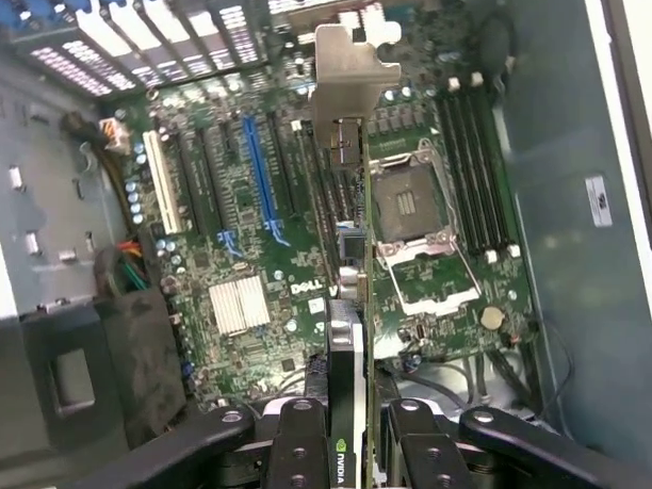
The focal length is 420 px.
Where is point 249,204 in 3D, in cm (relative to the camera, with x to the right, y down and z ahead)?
(-6.5, -3.5, 36.0)

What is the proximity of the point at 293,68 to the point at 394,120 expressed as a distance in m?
0.10

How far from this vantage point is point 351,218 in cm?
36.0

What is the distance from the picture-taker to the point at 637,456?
26.6 centimetres

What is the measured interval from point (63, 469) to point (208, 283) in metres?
0.17

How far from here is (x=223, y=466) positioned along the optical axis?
0.300 feet

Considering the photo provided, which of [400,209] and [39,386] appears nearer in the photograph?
[39,386]

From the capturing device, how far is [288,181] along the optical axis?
0.36 metres

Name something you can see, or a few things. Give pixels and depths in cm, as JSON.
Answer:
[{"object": "motherboard", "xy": [257, 231], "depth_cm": 36.0}, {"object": "gpu", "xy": [346, 359], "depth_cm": 13.3}]

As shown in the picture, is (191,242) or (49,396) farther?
(191,242)

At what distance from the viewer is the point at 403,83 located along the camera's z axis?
360 millimetres

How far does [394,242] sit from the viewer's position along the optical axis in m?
0.36

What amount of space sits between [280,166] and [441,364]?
0.21 m

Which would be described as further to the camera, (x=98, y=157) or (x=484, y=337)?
(x=484, y=337)

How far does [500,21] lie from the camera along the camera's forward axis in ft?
1.04

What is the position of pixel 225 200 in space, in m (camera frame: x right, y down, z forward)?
(-0.086, -0.037, 0.360)

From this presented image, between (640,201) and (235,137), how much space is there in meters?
0.29

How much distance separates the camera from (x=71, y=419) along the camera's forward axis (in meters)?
0.23
